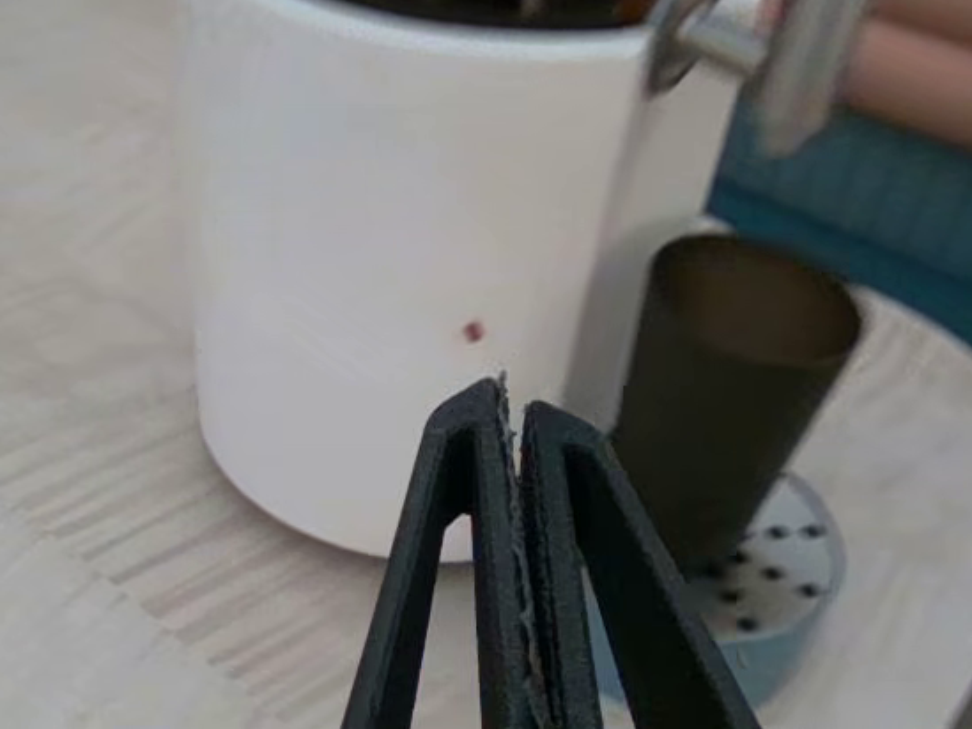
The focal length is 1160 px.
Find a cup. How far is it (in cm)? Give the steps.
Position in the image: (726, 384)
Edge pixels: (632, 355), (798, 447)
Apparent size = √((798 − 632)² + (447 − 355)²) = 190 px
Physical size ≈ 6.6 cm
Depth = focal length × physical size ÷ apparent size = 1160 × 6.6 ÷ 190 = 40.3 cm
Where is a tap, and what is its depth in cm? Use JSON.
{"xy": [790, 16], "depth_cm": 33.4}
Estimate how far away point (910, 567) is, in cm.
52.9
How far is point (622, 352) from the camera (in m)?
0.45
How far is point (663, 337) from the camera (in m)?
0.38
